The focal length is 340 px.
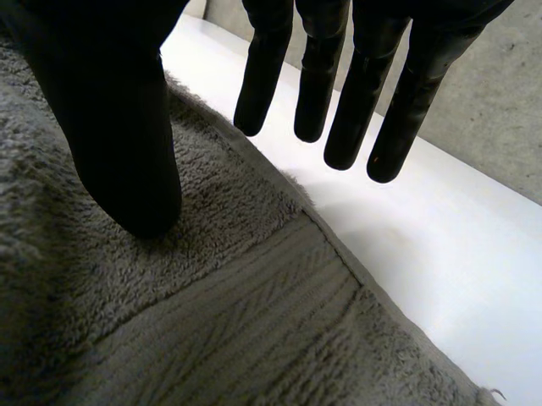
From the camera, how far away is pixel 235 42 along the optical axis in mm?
663

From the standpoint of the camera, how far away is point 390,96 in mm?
541

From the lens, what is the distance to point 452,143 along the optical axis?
487 millimetres

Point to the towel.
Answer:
[212, 322]

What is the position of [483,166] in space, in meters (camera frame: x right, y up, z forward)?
(0.301, 0.048, 0.464)

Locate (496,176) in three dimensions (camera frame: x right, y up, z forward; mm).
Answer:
(313, 33, 453)

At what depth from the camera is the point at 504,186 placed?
44.4 cm

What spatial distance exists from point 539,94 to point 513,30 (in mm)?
89

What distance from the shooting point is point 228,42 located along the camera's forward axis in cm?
62.4

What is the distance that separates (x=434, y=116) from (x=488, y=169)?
108 mm

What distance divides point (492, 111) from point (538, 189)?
0.118 metres

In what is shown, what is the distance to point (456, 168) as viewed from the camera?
1.395 ft

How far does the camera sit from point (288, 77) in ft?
1.765

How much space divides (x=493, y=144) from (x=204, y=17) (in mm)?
715

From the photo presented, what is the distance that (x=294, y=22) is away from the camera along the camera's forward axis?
2.152 feet
